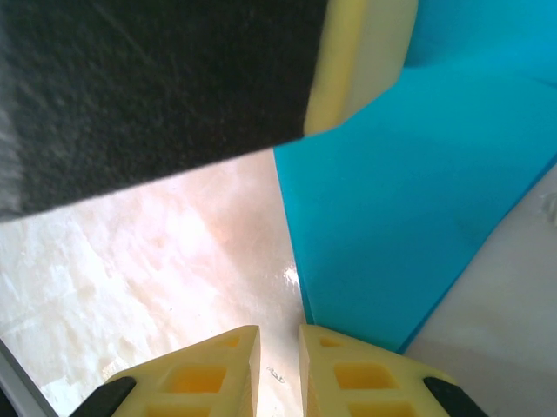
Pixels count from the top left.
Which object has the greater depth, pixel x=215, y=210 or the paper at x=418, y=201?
Of the two, pixel x=215, y=210 and the paper at x=418, y=201, the farther is pixel x=215, y=210.
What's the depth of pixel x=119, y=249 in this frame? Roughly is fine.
The camera is separated from pixel x=119, y=249 by 15 cm.
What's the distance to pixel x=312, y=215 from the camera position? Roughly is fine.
The range from the camera to pixel x=312, y=215 is 9 cm.
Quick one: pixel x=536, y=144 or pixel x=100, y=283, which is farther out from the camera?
Of pixel x=100, y=283 and pixel x=536, y=144, the more distant from the viewpoint is pixel x=100, y=283.
